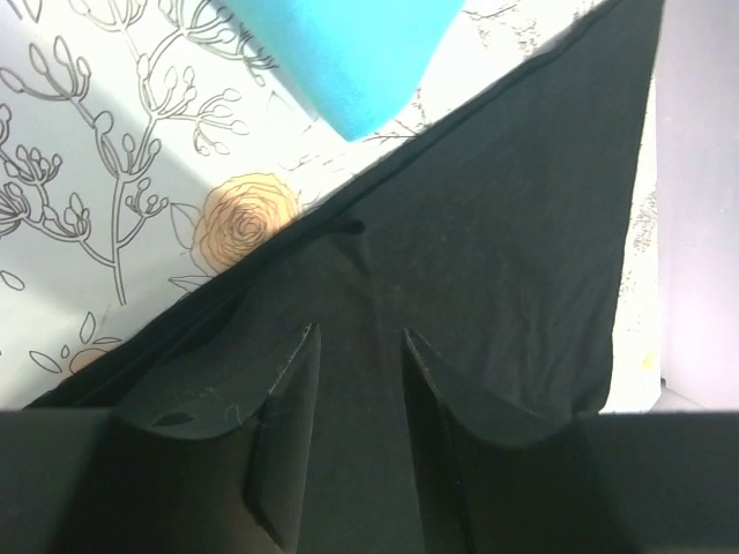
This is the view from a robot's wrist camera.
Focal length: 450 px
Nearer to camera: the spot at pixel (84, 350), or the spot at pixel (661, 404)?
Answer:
the spot at pixel (84, 350)
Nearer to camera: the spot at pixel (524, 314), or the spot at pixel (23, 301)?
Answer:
the spot at pixel (23, 301)
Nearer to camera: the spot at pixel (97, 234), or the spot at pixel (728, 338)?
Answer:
the spot at pixel (97, 234)
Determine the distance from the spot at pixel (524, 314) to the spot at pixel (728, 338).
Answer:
around 38.8 cm
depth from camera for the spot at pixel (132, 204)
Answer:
around 12.8 cm
